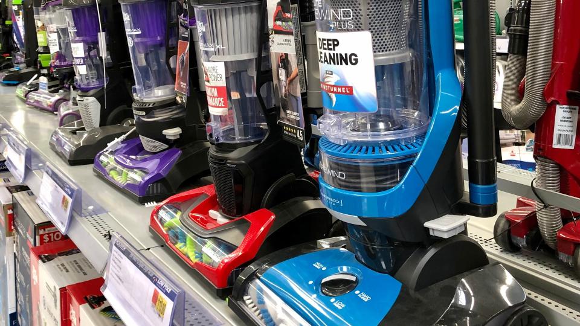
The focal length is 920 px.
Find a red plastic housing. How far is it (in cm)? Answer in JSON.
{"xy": [210, 223], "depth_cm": 221.7}
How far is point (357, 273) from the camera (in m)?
1.86
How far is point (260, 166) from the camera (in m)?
2.18
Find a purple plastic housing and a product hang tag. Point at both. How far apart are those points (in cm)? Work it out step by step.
Purple plastic housing: pixel (135, 165), depth ≈ 268.6 cm
Product hang tag: pixel (347, 71), depth ≈ 175.6 cm
Gap in the image plane ≈ 58.8 cm
Depth gap = 268.6 − 175.6 = 93.0 cm
Straight-line distance = √(gap in the image plane² + depth gap²) = √(58.8² + 93.0²) = 110.0 cm
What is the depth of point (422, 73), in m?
1.82
